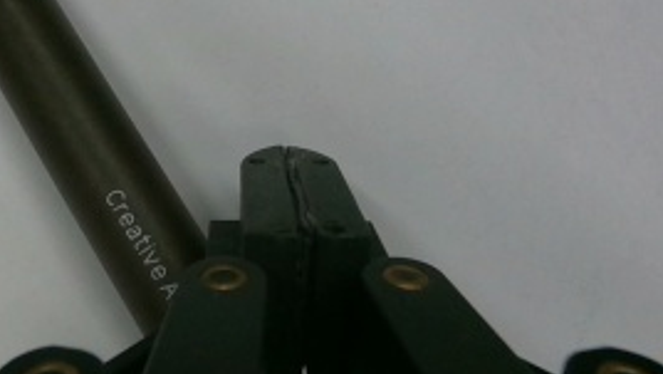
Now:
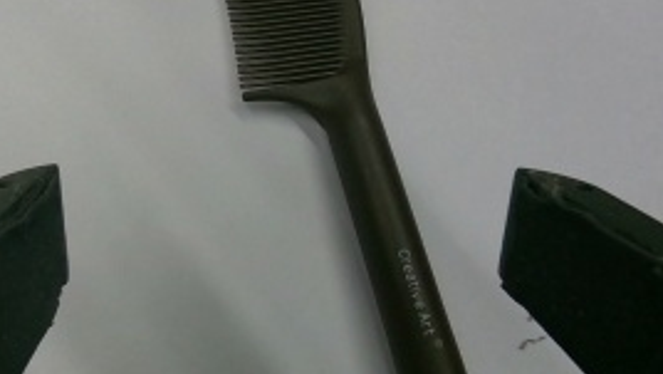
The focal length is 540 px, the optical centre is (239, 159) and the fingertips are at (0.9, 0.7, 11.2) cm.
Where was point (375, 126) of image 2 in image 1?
[39, 5]
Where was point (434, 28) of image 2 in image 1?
out of view
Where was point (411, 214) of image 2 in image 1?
[130, 126]
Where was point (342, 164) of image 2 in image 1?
[4, 79]
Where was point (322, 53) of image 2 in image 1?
out of view
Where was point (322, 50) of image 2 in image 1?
out of view
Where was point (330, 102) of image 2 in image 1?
out of view
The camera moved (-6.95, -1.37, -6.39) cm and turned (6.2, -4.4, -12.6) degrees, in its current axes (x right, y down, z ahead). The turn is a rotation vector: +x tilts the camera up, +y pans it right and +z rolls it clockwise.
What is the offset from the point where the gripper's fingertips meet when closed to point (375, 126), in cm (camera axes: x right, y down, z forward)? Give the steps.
In image 1: (39, 5)
Lens distortion: small
With the camera's turn undone = (39, 5) rotated by (-6.2, 4.4, 12.6) degrees = (119, 36)
Shift in x = 119 − 375 = -256 px
Pixels from centre = 119 − 239 = -120 px
Depth = (focal length × move right − pixels from centre × move ahead) / shift = (540 × (-6.95) − (-120) × (-6.39)) / (-256) = (-3753 − 766.8) / (-256) = -4519.8 / (-256) = 17.7 cm
Right of the camera = (x − centre x) × depth / focal length = (375 − 239) × 17.7 / 540 = 4.5 cm
Down from the camera = (y − centre y) × depth / focal length = (126 − 159) × 17.7 / 540 = -1.1 cm
From the fingertips = (right, down, depth) − fingertips = (4.5, -1.1, 17.7) − (0.9, 0.7, 11.2) = (3.6, -1.8, 6.5) cm
Between the fingers? no
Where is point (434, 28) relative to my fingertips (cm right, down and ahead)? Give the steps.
In image 1: out of view, so can't triangulate
Depth ≈ 21.3 cm
Right of the camera = (x − centre x) × depth / focal length = (434 − 239) × 21.3 / 540 = 7.7 cm
Down from the camera = (y − centre y) × depth / focal length = (28 − 159) × 21.3 / 540 = -5.2 cm
From the fingertips = (right, down, depth) − fingertips = (7.7, -5.2, 21.3) − (0.9, 0.7, 11.2) = (6.8, -5.9, 10.1) cm
Between the fingers? no
